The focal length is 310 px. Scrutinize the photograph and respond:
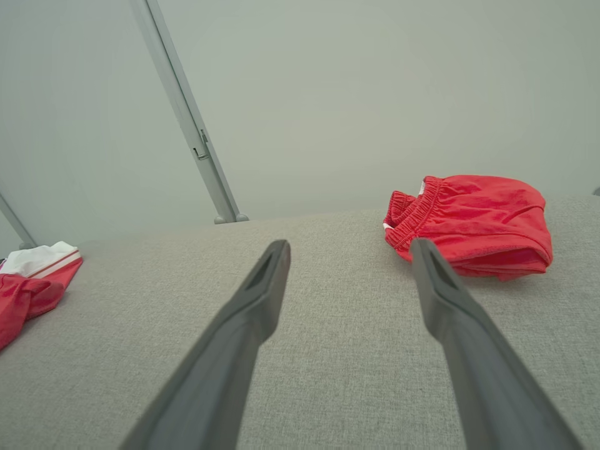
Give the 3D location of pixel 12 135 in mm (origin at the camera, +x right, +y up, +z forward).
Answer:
(-888, 277, 1033)

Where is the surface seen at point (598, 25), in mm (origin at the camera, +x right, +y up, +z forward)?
(522, 355, 458)

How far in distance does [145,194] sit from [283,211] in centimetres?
43.5

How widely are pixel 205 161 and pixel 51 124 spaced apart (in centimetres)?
48.8

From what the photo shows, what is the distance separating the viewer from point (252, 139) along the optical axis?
804mm

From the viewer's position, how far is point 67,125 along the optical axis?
950 millimetres

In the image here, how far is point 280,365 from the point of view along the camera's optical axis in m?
0.25

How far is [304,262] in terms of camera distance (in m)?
0.37

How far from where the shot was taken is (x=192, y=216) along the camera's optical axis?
986mm

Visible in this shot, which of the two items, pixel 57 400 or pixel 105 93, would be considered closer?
pixel 57 400

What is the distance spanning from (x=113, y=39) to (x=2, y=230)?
2.934 ft

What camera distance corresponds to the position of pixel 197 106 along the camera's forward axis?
0.81 metres

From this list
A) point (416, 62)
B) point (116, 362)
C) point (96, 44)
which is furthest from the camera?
point (96, 44)

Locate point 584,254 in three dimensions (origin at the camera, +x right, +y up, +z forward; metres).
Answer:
(0.280, -0.029, 0.267)

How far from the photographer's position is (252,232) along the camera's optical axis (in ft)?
1.61

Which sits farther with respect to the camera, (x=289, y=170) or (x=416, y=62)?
(x=289, y=170)

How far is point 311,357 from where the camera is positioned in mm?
249

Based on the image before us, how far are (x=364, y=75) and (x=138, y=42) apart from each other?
0.54m

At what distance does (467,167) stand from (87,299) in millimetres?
728

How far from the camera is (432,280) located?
3.35 inches

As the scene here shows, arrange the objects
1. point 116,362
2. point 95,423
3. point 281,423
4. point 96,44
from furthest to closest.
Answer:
point 96,44 > point 116,362 > point 95,423 > point 281,423

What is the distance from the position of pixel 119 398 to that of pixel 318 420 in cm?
17.7

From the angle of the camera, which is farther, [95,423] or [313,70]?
[313,70]
